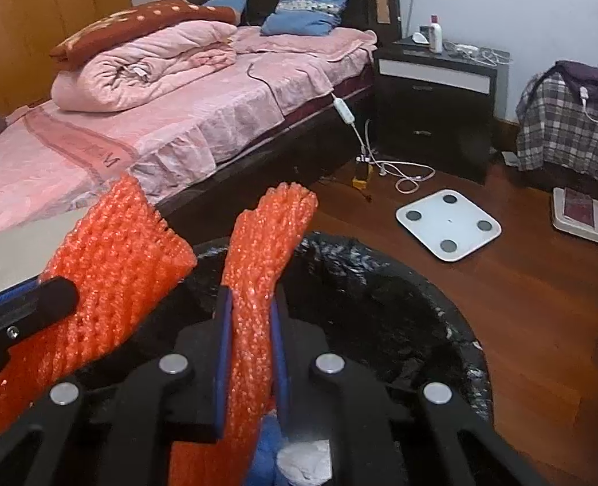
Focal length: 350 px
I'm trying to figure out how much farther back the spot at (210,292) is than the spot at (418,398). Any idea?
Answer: 0.264 m
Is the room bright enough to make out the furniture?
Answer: Yes, the indoor lighting is somewhat dim, but the furniture is easy to make out.
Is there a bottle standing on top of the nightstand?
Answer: Yes, a white bottle is standing on the nightstand.
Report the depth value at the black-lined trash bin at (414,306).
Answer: 0.275 m
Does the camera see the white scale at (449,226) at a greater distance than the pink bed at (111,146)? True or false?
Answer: true
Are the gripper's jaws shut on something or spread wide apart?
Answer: The jaws in the middle are closed around a piece of orange-red, net-like material.
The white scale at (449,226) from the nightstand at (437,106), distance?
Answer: 0.465 m
